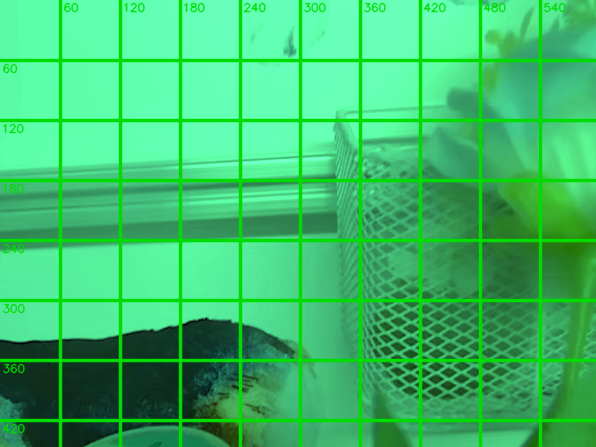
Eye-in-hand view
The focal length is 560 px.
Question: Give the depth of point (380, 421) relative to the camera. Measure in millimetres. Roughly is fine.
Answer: 138 millimeters.

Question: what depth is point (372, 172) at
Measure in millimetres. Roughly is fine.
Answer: 223 millimeters.

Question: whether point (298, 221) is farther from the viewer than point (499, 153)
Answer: Yes.

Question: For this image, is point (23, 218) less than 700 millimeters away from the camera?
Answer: Yes.

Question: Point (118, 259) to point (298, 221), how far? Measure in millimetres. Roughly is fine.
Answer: 114 millimeters.

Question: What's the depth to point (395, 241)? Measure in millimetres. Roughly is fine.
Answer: 229 millimeters.

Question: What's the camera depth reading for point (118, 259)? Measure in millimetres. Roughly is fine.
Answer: 348 millimeters.

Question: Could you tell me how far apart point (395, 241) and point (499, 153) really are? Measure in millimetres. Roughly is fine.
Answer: 76 millimeters.

